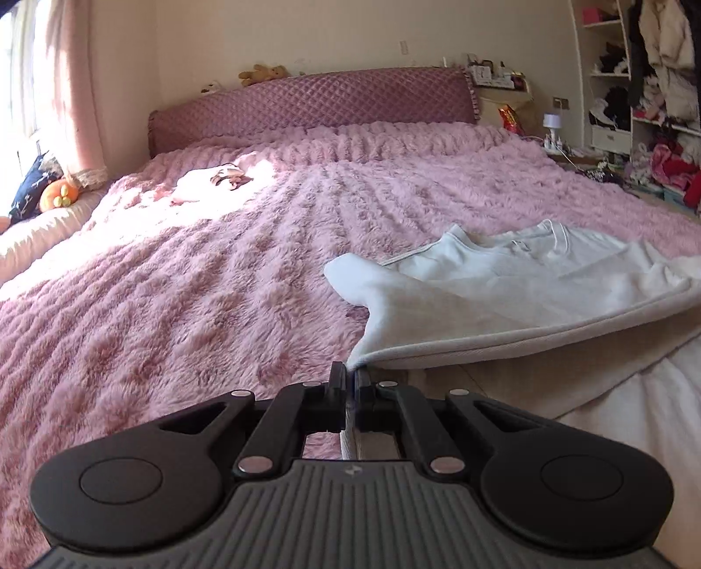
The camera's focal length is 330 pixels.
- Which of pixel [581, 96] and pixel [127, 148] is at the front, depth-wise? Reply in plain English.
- Pixel [127, 148].
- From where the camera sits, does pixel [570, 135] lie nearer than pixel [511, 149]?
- No
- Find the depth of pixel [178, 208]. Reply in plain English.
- Depth: 0.95 m.
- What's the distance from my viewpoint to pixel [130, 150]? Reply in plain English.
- The camera is 1.45 m from pixel [130, 150].
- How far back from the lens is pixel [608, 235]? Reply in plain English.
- Estimated at 0.43 m.
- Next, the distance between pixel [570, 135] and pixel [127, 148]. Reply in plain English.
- It's about 3.15 m.
